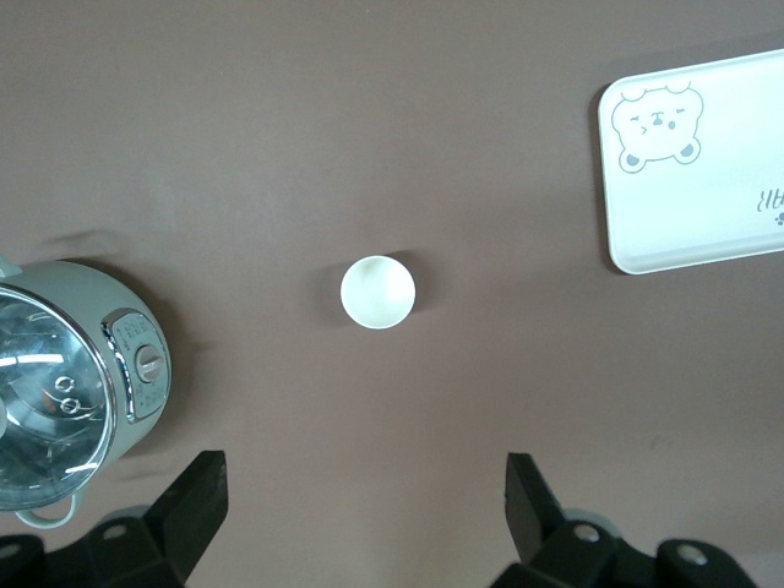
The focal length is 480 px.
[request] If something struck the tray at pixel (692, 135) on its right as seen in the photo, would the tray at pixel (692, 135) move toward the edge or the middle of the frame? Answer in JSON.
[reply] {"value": "the middle"}
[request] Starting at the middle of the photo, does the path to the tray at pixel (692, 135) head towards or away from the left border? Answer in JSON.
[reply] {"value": "away from"}
